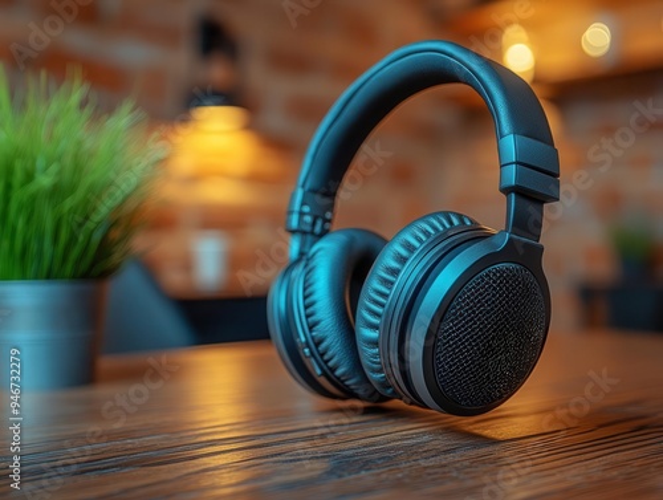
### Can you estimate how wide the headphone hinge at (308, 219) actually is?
approximately 2.6 centimetres

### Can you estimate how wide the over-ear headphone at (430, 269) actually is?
approximately 17.6 centimetres

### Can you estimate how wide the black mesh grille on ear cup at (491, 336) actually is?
approximately 4.9 centimetres

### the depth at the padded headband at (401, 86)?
approximately 68.7 centimetres

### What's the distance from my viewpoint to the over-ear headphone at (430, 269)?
approximately 60.2 centimetres

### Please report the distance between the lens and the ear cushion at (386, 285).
approximately 61.4 centimetres

